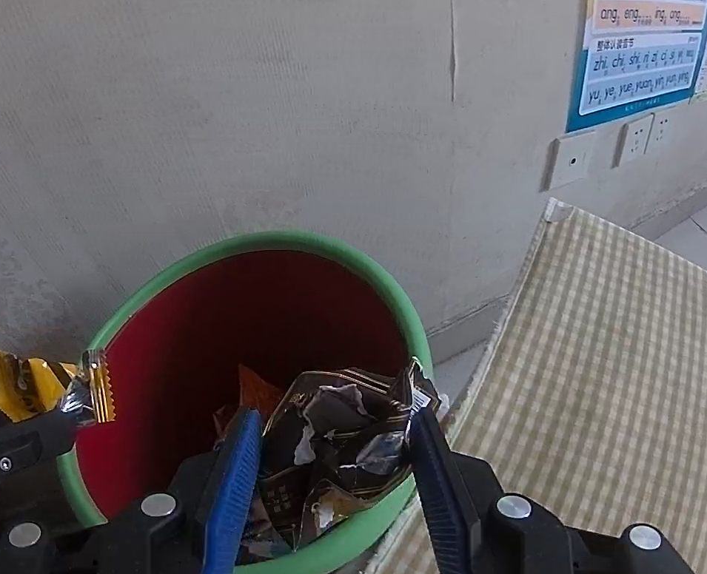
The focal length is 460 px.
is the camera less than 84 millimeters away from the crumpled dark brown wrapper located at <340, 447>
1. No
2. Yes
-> 1.
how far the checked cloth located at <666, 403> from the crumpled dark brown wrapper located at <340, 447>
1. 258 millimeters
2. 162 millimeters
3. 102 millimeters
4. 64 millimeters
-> 1.
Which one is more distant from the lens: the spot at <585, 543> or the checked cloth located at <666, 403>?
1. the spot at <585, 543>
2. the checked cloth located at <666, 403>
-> 2.
